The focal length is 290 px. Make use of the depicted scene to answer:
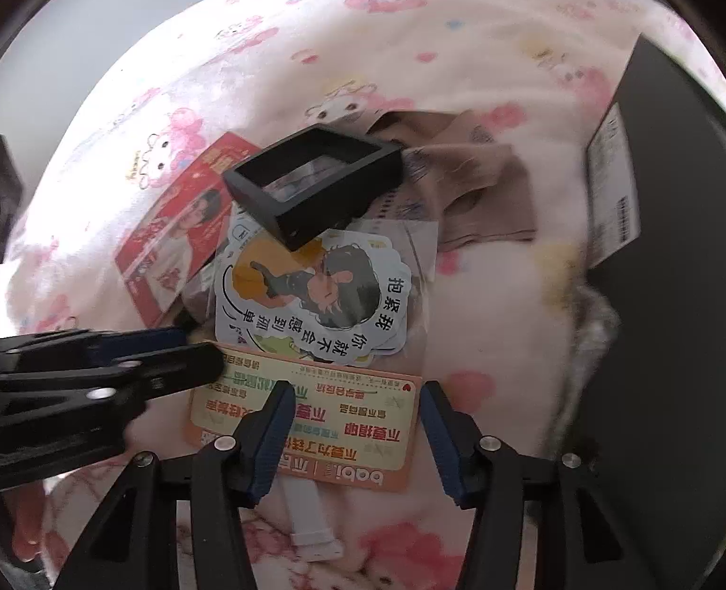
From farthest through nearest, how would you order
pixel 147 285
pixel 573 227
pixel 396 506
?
pixel 147 285, pixel 573 227, pixel 396 506

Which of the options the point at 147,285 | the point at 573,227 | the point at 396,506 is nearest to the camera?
the point at 396,506

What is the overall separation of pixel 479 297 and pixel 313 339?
7.3 cm

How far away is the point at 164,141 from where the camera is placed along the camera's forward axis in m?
0.176

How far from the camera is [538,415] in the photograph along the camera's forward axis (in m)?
0.101

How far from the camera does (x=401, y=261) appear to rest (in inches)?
4.87

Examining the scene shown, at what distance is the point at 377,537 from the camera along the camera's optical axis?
95 mm

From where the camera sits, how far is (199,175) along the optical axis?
167 mm

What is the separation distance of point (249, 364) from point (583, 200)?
196 millimetres

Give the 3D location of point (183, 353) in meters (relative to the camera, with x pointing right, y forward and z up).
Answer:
(-0.075, 0.103, -0.024)

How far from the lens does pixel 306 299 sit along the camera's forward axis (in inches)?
4.98

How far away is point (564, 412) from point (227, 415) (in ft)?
0.501

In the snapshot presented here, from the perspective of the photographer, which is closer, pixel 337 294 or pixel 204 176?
pixel 337 294

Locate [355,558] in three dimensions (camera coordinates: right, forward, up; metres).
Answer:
(-0.003, 0.092, -0.119)

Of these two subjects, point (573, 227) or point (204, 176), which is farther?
point (204, 176)

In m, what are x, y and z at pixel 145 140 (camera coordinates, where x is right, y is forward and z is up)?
(-0.190, 0.178, 0.140)

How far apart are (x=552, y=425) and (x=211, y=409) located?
156 mm

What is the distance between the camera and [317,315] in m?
0.124

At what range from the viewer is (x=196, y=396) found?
0.120m

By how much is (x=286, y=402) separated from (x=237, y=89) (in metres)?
0.233

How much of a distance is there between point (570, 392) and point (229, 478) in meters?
0.133

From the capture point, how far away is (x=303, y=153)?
0.147 metres
